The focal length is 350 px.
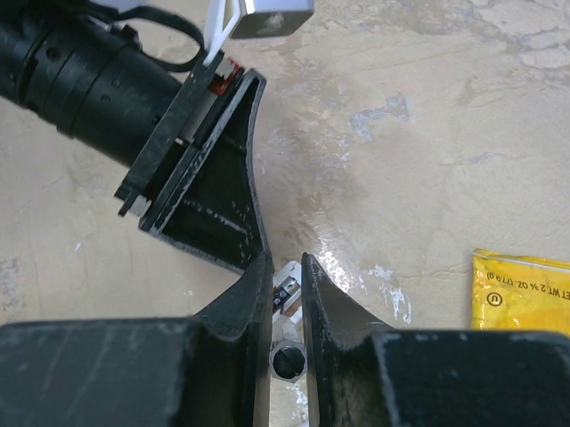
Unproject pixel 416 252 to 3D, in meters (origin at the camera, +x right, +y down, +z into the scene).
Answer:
(0.092, 0.025, 0.258)

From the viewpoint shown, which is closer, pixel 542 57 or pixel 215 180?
pixel 215 180

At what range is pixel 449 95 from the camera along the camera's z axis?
30.7cm

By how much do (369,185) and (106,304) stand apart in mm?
239

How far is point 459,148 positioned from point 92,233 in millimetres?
332

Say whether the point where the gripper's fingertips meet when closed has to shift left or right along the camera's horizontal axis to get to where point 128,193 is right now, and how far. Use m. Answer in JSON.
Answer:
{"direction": "left", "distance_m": 0.073}

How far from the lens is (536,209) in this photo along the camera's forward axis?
25.3cm

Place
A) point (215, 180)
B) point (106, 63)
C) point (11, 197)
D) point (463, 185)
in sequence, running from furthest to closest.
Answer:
point (11, 197) → point (463, 185) → point (215, 180) → point (106, 63)

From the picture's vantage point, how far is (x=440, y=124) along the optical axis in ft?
0.975

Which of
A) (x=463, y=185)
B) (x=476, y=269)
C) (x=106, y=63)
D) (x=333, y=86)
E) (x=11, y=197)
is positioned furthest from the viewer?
(x=11, y=197)

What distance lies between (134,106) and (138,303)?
17.8 centimetres

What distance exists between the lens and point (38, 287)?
30.9 centimetres

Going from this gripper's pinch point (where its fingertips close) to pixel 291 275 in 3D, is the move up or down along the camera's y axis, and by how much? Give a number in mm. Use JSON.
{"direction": "down", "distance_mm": 23}

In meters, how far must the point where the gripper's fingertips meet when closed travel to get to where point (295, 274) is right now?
0.104

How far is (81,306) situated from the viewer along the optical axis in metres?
0.294

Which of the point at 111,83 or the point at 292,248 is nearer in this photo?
the point at 111,83

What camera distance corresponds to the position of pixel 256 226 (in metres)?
0.207

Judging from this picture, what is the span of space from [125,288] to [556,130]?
0.373 meters

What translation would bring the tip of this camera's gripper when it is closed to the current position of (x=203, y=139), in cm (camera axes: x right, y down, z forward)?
(-4.3, -5.8, 2.7)

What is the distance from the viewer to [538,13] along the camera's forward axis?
32.5 cm

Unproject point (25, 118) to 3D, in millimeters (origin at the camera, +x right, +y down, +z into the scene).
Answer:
(-314, -118, 407)

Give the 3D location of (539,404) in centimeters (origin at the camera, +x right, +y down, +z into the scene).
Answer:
(2.1, 1.6, 3.0)

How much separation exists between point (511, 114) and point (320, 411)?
30.7cm

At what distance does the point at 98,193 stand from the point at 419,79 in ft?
1.062

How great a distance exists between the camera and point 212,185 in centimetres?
19.1

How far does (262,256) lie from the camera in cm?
13.9

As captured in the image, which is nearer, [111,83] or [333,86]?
[111,83]
